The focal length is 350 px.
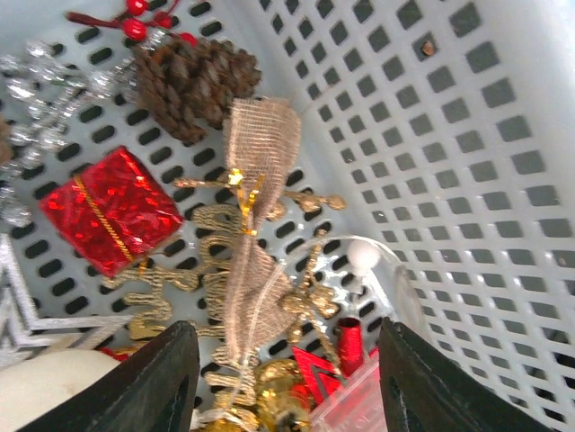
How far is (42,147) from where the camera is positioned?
0.470 feet

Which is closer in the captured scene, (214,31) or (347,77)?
(347,77)

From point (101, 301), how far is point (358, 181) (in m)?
0.125

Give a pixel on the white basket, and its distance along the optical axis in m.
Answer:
[467,135], 0.106 m

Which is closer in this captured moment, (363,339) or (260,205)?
(260,205)

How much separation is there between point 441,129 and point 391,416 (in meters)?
0.085

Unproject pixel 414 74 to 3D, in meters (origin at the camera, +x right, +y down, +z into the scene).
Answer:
(0.039, -0.045, 0.109)

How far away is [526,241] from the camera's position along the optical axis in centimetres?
10.9

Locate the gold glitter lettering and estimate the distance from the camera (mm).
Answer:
(171, 279), 154 mm

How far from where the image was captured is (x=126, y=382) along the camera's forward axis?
61 millimetres

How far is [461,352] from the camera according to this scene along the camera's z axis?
6.45 inches

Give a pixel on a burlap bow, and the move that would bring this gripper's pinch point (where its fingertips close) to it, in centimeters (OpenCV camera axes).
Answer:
(257, 181), offset (-1.4, -4.9, 5.0)

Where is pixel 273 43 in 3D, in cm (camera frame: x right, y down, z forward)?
(-0.7, -7.7, 15.5)

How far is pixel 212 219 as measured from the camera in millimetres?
158

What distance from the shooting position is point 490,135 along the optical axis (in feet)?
0.329

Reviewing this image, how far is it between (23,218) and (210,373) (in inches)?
3.98

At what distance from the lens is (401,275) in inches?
6.55

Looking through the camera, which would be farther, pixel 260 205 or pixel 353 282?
pixel 353 282

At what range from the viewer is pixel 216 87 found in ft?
0.420

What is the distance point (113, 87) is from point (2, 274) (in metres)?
0.085
